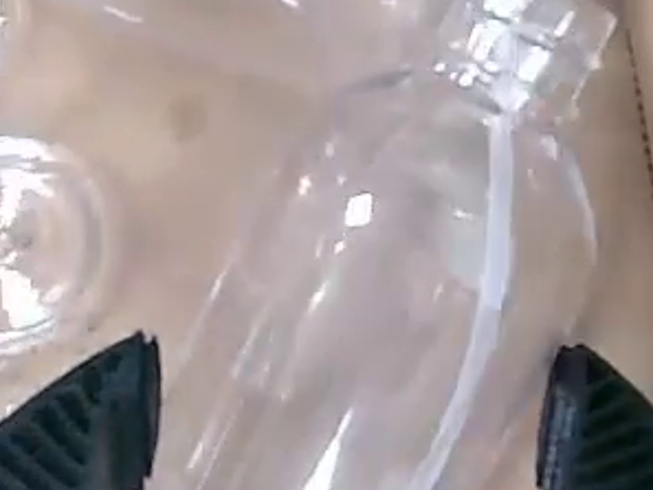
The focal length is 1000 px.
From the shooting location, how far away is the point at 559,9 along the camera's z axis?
0.468 feet

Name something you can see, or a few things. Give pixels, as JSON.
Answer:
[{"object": "clear bottle", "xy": [383, 350]}]

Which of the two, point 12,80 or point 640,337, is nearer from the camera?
point 640,337

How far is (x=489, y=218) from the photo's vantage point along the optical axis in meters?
0.147

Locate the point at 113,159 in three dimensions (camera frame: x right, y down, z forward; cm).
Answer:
(-3.5, -1.4, 16.2)

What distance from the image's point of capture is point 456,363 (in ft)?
0.487

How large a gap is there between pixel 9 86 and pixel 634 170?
0.329 feet

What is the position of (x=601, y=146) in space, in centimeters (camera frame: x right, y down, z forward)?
(3.9, -1.4, 14.5)

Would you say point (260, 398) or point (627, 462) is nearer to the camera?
point (627, 462)

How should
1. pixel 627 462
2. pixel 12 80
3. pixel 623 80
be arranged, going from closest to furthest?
pixel 627 462 → pixel 623 80 → pixel 12 80

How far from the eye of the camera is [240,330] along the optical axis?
0.517 feet

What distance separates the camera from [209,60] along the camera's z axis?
0.516 feet

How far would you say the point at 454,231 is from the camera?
149 millimetres

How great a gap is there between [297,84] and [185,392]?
5.2 centimetres

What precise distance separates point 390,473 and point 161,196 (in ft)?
0.184

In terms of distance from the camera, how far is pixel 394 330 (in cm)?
15.1

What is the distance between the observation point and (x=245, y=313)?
15.7cm
